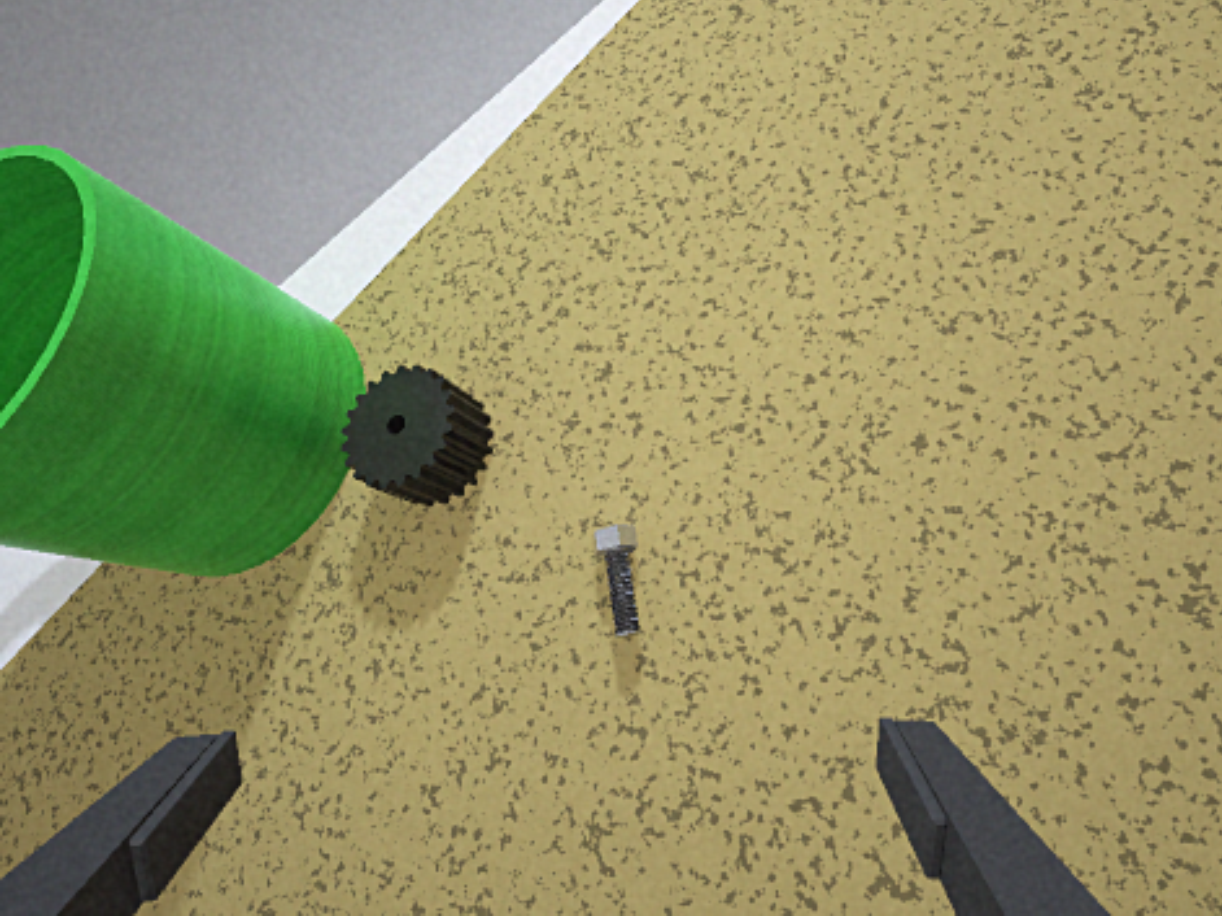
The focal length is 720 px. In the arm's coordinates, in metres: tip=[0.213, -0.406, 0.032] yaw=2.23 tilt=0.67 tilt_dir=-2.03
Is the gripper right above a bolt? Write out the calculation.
Bolt: at (621, 574)
Going straight down, the gripper lands at: (691, 724)
Gap right in the image ≈ -0.013 m
Gap up in the image ≈ 0.030 m
Image right, in the arm's axes = (cos(yaw), sin(yaw)) = (cos(2.23), sin(2.23)) = (-0.612, 0.790)
Image up, in the arm's axes = (-sin(yaw), cos(yaw)) = (-0.790, -0.612)
Move = gap right · image right + gap up · image up = -0.013 · (-0.612, 0.790) + 0.030 · (-0.790, -0.612) = (-0.016, -0.029) m
Target = tip + move = (0.213, -0.406) + (-0.016, -0.029) = (0.197, -0.435) m
Distance to move = √((-0.016)² + (-0.029)²) = 0.033 m
Lined up (within 0.02 m)? 0.033 ≥ 0.02, so no
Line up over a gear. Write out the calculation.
Gear: at (416, 437)
Going straight down, the gripper lands at: (691, 724)
Gap right in the image ≈ -0.062 m
Gap up in the image ≈ 0.066 m
Image right, in the arm's axes = (cos(yaw), sin(yaw)) = (cos(2.23), sin(2.23)) = (-0.612, 0.790)
Image up, in the arm's axes = (-sin(yaw), cos(yaw)) = (-0.790, -0.612)
Move = gap right · image right + gap up · image up = -0.062 · (-0.612, 0.790) + 0.066 · (-0.790, -0.612) = (-0.014, -0.089) m
Target = tip + move = (0.213, -0.406) + (-0.014, -0.089) = (0.199, -0.495) m
Distance to move = √((-0.014)² + (-0.089)²) = 0.090 m
Lined up to begin with (within 0.02 m)? 0.090 ≥ 0.02, so no
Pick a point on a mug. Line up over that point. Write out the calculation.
Mug: at (154, 385)
Going straight down, the gripper lands at: (691, 724)
Gap right in the image ≈ -0.096 m
Gap up in the image ≈ 0.068 m
Image right, in the arm's axes = (cos(yaw), sin(yaw)) = (cos(2.23), sin(2.23)) = (-0.612, 0.790)
Image up, in the arm's axes = (-sin(yaw), cos(yaw)) = (-0.790, -0.612)
Move = gap right · image right + gap up · image up = -0.096 · (-0.612, 0.790) + 0.068 · (-0.790, -0.612) = (0.005, -0.117) m
Target = tip + move = (0.213, -0.406) + (0.005, -0.117) = (0.218, -0.523) m
Distance to move = √(0.005² + (-0.117)²) = 0.117 m
Lined up to begin with (within 0.02 m)? 0.117 ≥ 0.02, so no
